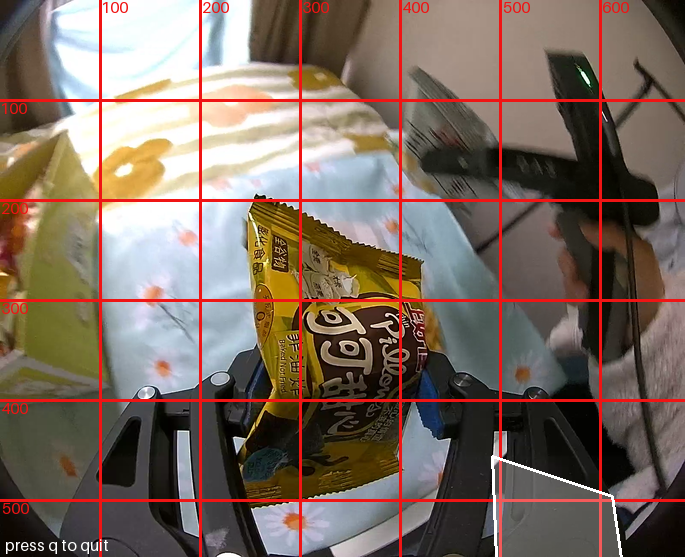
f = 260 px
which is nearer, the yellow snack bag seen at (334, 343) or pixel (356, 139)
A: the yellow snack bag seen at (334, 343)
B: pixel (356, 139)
A

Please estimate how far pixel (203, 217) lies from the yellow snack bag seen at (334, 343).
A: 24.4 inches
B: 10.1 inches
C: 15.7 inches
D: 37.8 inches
B

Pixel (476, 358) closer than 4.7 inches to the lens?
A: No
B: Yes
A

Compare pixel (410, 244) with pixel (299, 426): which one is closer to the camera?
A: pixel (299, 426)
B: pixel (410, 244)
A

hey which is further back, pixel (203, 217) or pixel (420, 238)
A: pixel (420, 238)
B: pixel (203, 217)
A

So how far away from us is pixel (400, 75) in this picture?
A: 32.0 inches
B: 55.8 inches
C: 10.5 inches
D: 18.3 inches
A

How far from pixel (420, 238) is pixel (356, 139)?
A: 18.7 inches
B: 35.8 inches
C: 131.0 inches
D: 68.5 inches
A

